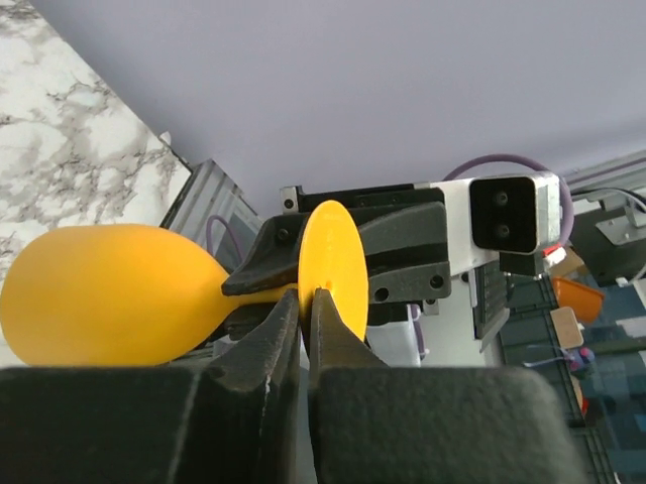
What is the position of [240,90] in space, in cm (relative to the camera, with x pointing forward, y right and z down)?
(58.7, -12.8, -23.3)

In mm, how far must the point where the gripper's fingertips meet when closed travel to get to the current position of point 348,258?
32

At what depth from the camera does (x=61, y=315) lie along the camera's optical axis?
0.561 ft

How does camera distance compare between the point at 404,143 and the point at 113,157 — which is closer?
the point at 113,157

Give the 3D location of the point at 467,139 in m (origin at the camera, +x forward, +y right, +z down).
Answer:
(0.607, 0.218, -0.165)

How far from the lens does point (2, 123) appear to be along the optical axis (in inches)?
16.56

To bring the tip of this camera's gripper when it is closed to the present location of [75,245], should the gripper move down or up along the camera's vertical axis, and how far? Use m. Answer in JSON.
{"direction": "up", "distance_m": 0.019}

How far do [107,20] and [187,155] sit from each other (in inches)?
8.73

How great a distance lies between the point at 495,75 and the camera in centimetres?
52.4

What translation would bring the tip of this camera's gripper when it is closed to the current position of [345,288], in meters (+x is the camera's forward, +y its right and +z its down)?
(0.022, 0.015, -0.001)

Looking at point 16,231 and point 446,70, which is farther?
point 446,70

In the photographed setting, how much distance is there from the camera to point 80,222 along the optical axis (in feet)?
1.53

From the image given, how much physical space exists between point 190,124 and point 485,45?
450 millimetres

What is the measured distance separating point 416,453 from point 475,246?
22.4 centimetres

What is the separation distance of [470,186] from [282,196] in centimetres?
11.2

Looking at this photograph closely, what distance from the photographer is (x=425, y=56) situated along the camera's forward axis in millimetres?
518

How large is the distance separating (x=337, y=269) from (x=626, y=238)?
2.018 feet

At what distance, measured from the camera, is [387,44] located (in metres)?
0.51

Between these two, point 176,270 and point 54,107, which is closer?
point 176,270

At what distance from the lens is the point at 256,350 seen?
0.286 feet

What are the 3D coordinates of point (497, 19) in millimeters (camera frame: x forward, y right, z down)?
(474, 207, -275)

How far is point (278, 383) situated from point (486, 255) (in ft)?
0.64

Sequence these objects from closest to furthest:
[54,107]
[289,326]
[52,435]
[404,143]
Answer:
[52,435], [289,326], [54,107], [404,143]

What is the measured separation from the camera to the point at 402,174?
674mm

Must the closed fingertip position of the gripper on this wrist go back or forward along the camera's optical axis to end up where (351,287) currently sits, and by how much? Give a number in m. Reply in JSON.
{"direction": "forward", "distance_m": 0.026}

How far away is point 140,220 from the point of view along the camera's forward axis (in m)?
0.54

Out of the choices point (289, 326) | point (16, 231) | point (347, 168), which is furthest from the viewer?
point (347, 168)
